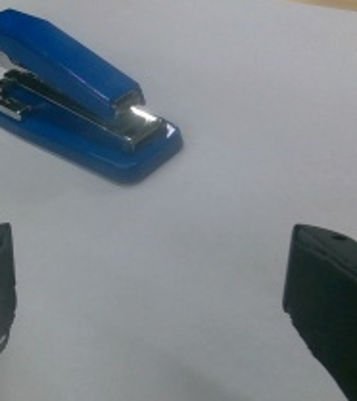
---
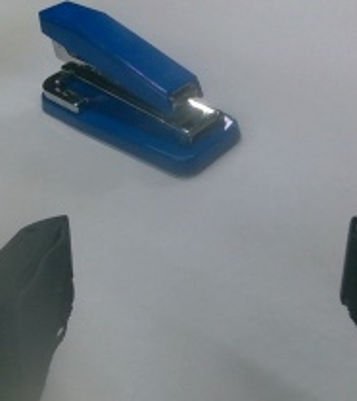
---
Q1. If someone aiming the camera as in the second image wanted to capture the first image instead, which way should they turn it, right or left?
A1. right

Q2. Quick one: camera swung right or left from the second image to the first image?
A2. right

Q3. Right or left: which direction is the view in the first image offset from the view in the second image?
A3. right

